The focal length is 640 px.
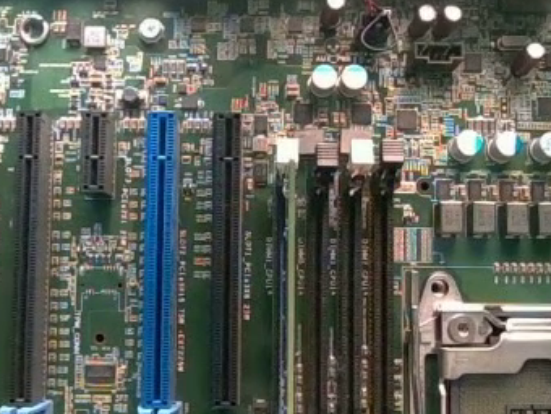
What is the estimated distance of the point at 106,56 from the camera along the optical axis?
0.21 meters

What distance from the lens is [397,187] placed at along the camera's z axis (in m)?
0.20

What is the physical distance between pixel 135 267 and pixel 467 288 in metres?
0.11

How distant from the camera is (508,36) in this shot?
21.5 centimetres

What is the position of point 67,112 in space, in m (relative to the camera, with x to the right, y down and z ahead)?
(-0.068, -0.031, 0.209)

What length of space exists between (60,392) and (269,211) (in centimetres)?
8.7

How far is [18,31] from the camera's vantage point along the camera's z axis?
0.694 ft

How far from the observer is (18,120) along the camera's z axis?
200 millimetres

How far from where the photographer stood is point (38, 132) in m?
0.20

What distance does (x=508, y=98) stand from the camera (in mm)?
214

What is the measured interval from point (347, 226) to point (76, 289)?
0.290 feet

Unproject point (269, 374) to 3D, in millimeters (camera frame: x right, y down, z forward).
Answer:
(-2, 53, 199)

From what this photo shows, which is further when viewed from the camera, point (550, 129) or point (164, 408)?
point (550, 129)

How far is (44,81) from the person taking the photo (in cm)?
21.0

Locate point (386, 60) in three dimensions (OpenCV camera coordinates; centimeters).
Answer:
(3.6, -4.8, 21.4)

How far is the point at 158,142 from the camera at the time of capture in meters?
0.20

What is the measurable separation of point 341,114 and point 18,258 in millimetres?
113

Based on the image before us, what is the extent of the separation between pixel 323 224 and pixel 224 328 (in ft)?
0.15

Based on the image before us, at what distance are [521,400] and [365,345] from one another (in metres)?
0.05

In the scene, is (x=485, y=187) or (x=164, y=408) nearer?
(x=164, y=408)

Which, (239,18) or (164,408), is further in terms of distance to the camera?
(239,18)
